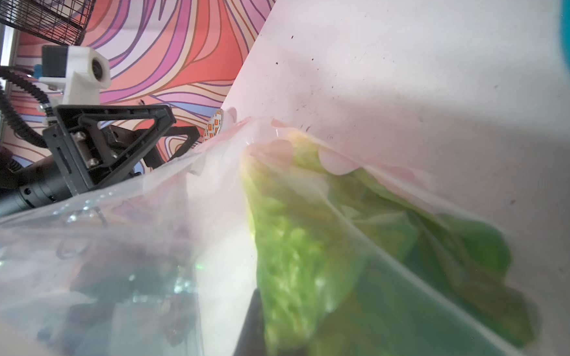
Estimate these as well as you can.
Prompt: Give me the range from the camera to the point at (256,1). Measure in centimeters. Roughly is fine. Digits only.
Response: 48

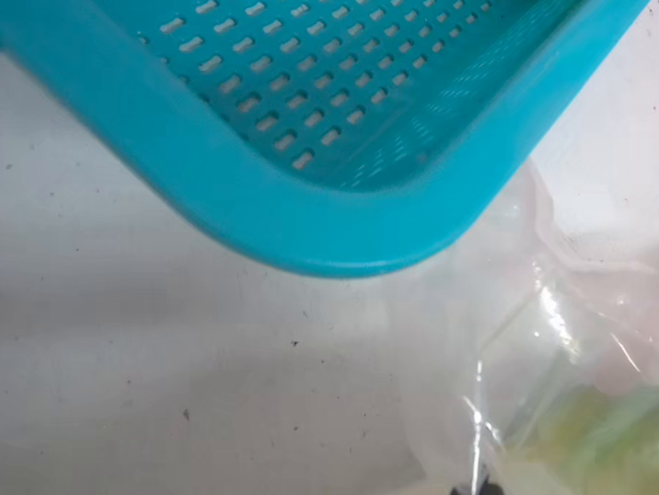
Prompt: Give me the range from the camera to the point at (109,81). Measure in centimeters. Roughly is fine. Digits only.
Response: 8

